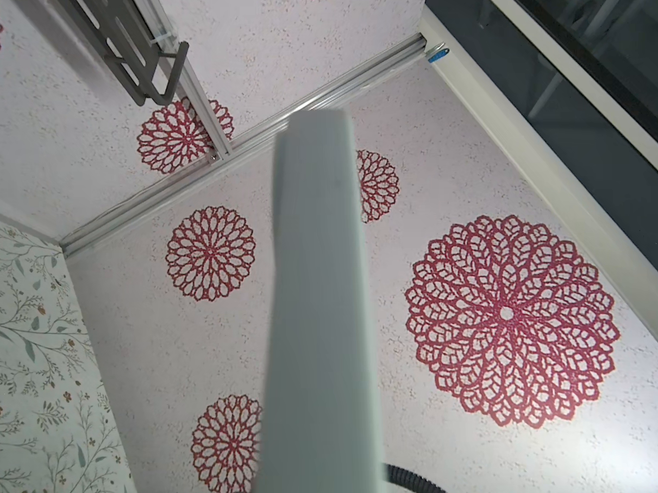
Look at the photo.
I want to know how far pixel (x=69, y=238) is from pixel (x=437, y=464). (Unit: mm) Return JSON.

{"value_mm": 883}

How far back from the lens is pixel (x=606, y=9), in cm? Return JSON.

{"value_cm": 177.9}

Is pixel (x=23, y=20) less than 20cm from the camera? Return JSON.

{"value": false}

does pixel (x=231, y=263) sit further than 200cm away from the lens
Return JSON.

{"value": false}

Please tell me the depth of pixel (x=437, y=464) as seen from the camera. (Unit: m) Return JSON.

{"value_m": 0.656}

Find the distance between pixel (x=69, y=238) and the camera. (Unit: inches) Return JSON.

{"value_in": 31.2}

